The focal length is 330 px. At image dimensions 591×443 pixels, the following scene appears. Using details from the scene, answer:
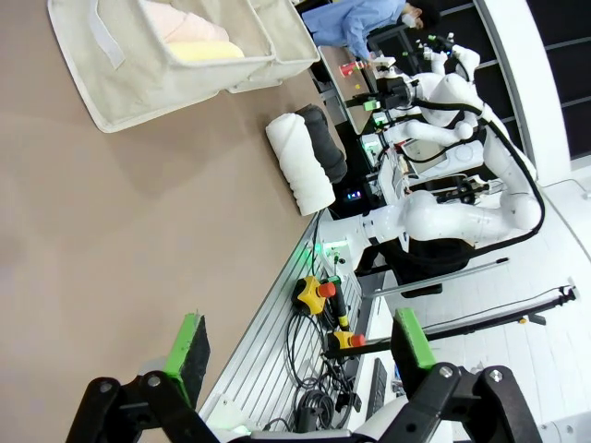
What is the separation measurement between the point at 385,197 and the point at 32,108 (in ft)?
6.96

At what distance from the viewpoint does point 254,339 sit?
27.09 inches

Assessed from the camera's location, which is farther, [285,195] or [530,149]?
[530,149]

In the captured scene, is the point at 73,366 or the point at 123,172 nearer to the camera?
the point at 73,366

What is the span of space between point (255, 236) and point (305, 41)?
0.51m

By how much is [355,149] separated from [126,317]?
6.079 feet

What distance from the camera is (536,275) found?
274.8 cm

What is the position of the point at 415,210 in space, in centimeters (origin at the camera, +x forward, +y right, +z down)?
(92.0, 34.5, -4.6)

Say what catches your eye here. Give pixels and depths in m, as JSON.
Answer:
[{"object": "pale yellow towel", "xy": [204, 50], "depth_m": 0.427}, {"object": "pale pink towel", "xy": [179, 19], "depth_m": 0.390}]

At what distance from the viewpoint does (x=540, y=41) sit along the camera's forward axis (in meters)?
2.81

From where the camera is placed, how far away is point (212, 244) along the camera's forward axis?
1.501ft

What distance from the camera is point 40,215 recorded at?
24.9 centimetres

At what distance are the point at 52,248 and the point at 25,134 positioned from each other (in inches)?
4.69

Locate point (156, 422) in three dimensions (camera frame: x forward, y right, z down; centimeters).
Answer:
(9.2, -4.6, 6.5)

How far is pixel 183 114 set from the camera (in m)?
0.47

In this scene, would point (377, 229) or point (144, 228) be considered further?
point (377, 229)

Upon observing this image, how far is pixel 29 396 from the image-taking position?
189 mm

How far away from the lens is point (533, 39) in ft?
9.34
